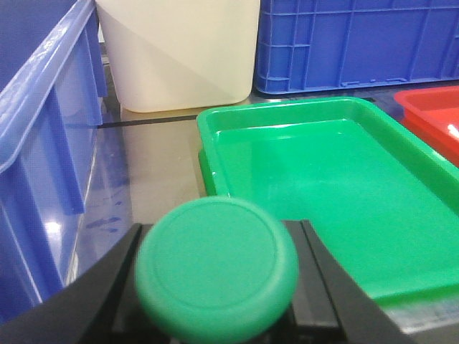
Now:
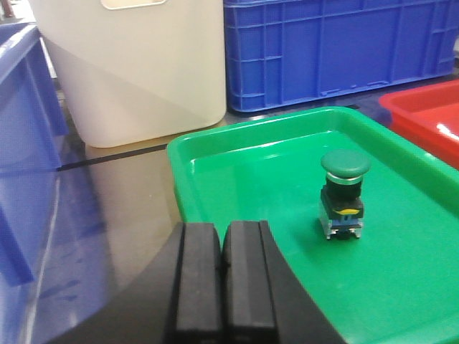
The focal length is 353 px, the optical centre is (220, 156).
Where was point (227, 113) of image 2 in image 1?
[252, 93]
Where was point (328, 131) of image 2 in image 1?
[344, 119]
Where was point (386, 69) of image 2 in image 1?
[406, 67]
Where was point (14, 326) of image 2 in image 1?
[69, 245]
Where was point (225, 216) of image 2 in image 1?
[243, 181]
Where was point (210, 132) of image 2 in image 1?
[236, 108]
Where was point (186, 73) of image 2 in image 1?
[220, 52]
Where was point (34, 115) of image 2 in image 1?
[86, 76]
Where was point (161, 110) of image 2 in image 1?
[194, 83]
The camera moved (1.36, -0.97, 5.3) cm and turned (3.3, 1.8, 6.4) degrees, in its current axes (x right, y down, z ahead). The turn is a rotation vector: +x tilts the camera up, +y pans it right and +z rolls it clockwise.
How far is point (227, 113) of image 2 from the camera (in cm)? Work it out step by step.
Match in image 1: (252, 93)
Lens distortion: small
Without the rotation = (252, 93) rotated by (-3.3, -1.8, -6.4) degrees = (235, 111)
Shift in x = 235 - 227 = 8 px, too small to triangulate
Estimated depth: about 57.1 cm
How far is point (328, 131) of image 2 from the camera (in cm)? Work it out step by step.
Match in image 1: (344, 119)
Lens distortion: small
Without the rotation = (344, 119) rotated by (-3.3, -1.8, -6.4) degrees = (327, 127)
Shift in y = 127 - 131 = -4 px, too small to triangulate
Estimated depth: about 48.6 cm
